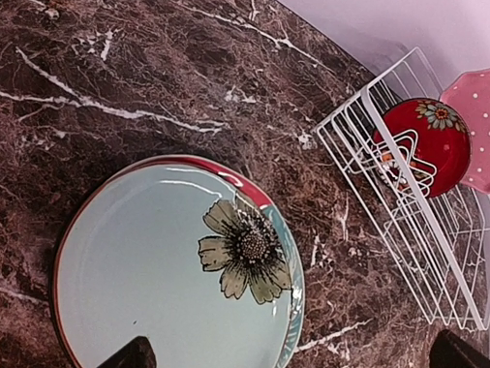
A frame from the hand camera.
### In a left-to-right scan of the image, is the rack at (442, 239) met after or before the midpoint?
after

### Tapping the rack at (442, 239) on its left edge sends it which way, toward the centre or away from the centre of the image?
away from the centre

